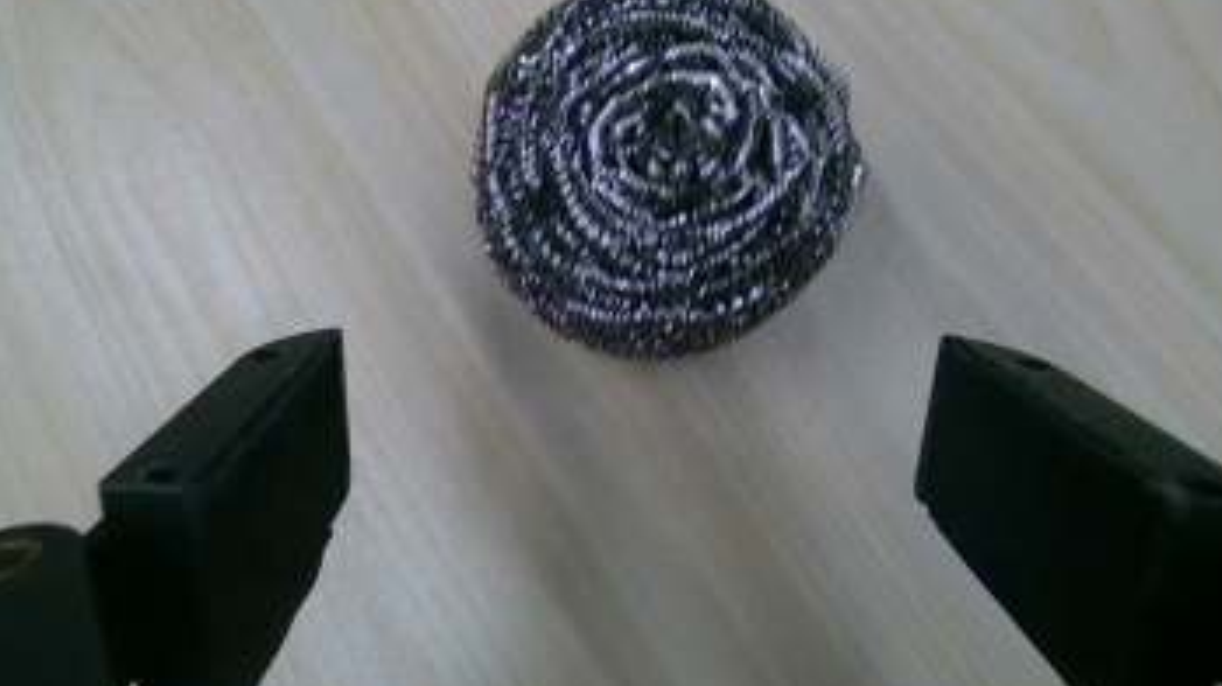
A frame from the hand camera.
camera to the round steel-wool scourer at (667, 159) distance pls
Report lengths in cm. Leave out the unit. 10.6
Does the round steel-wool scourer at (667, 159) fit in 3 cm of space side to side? no
